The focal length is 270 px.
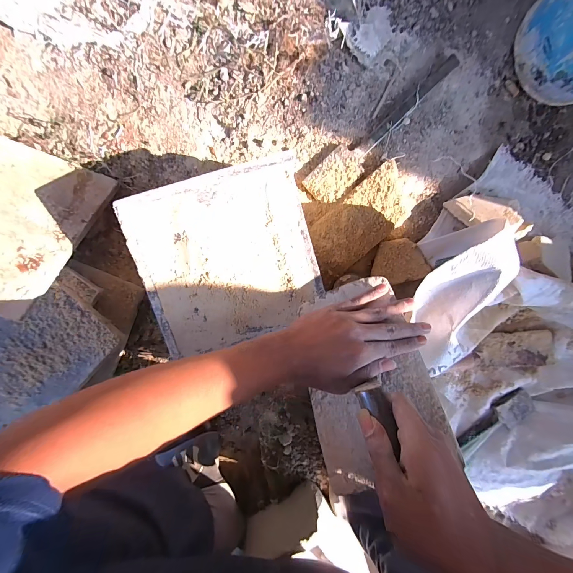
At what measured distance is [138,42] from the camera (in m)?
0.43

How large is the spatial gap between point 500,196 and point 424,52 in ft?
0.93

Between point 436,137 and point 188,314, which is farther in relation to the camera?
point 436,137

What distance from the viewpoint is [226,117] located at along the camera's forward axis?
1.487 feet

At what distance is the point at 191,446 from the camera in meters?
0.49

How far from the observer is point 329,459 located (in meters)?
0.31

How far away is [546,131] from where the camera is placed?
1.559ft

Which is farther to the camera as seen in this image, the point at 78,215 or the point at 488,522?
the point at 78,215

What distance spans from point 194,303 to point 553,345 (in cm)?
62.8

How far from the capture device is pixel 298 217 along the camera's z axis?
35.3cm

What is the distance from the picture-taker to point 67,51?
16.91 inches

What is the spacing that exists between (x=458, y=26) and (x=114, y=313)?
758 millimetres

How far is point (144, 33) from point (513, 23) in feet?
2.00

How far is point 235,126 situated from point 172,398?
0.43m

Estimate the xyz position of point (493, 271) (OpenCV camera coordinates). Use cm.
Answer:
(25.7, -1.8, 33.5)

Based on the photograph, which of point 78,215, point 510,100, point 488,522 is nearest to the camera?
point 488,522

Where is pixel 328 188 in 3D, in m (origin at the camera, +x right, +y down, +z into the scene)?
(0.071, -0.168, 0.460)

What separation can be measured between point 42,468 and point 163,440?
0.270 feet

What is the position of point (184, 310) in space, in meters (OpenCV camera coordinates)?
(-0.137, 0.032, 0.363)

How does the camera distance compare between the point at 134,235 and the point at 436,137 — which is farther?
the point at 436,137

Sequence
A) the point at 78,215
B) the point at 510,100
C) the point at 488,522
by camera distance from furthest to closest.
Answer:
1. the point at 510,100
2. the point at 78,215
3. the point at 488,522

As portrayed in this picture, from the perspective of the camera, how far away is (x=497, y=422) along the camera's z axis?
0.54m

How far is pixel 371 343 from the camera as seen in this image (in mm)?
301
